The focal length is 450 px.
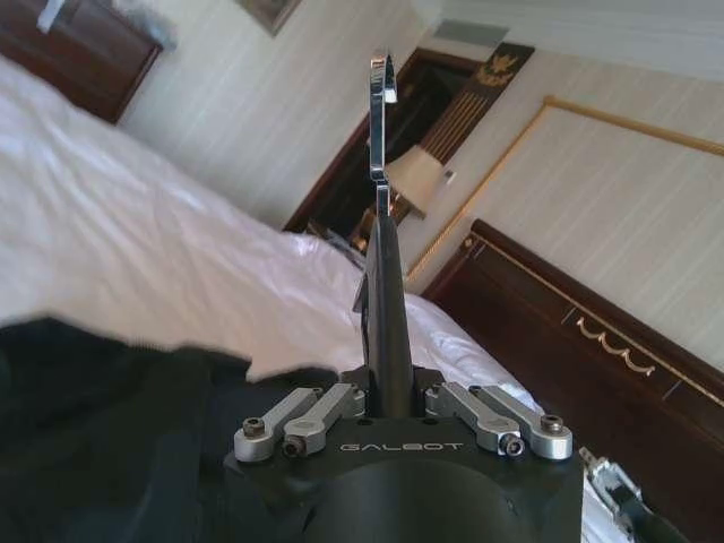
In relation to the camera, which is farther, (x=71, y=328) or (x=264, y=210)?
(x=264, y=210)

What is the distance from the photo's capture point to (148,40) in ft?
7.894

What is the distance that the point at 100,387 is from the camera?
1.249 ft

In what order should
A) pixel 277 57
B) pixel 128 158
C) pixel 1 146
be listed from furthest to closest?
pixel 277 57 → pixel 128 158 → pixel 1 146

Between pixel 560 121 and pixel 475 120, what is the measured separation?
1.890ft

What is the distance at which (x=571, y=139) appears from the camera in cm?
234.5

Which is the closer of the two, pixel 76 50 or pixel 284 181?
pixel 76 50

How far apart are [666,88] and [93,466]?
2636mm

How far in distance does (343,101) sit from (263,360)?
3270 mm

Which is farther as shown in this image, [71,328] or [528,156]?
[528,156]

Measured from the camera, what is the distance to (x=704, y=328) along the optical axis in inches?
65.17

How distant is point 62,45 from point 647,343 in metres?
3.050

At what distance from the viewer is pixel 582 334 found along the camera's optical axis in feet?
6.192

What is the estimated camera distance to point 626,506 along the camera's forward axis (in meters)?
0.530

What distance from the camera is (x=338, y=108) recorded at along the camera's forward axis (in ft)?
11.898

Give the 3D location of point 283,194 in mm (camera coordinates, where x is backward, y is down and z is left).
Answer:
(-3777, -712, 683)

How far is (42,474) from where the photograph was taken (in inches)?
11.78

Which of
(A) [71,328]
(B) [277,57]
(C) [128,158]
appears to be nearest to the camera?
(A) [71,328]

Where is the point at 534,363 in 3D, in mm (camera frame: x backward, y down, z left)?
(-1975, 378, -754)

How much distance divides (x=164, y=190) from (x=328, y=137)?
2710 mm

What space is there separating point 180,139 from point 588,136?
8.684ft

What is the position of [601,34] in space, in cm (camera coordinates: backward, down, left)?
(-246.5, -135.9, -131.9)

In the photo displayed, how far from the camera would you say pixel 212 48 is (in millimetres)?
2999
